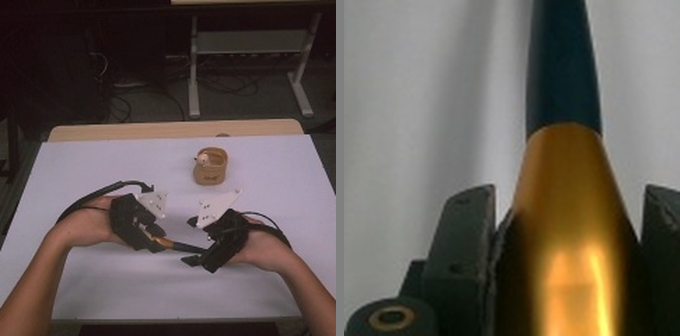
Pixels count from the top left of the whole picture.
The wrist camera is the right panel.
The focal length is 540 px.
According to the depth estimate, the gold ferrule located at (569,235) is 8.8 centimetres from the camera.
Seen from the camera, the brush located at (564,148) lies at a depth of 9.8 centimetres.
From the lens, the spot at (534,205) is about 9.4 centimetres away.
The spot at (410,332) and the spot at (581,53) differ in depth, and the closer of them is the spot at (410,332).
